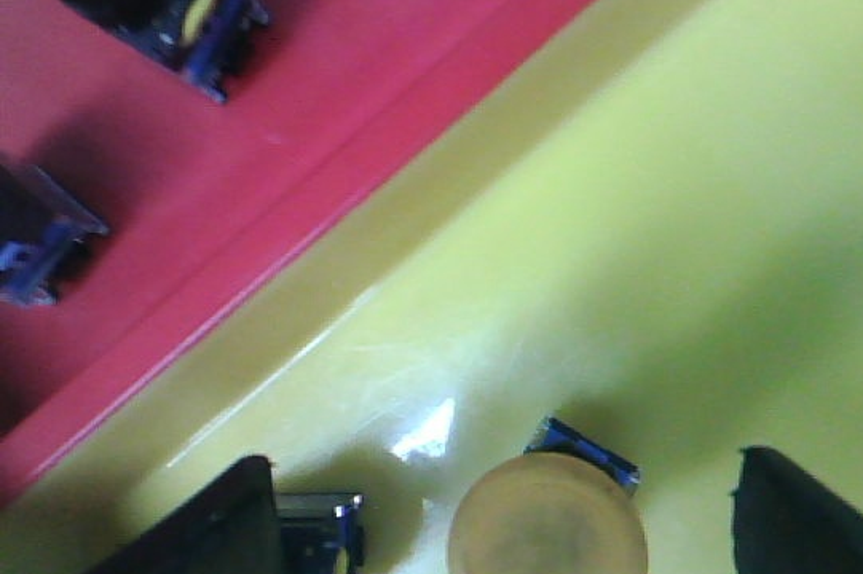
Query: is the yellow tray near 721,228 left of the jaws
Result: No.
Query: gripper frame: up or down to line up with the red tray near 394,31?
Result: Up.
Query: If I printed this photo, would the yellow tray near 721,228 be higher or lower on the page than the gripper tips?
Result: Higher.
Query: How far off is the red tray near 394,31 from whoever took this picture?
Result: About 23.6 cm.
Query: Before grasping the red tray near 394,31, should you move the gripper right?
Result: No.
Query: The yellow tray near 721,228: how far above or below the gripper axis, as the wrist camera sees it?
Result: Up: 1.0 cm.
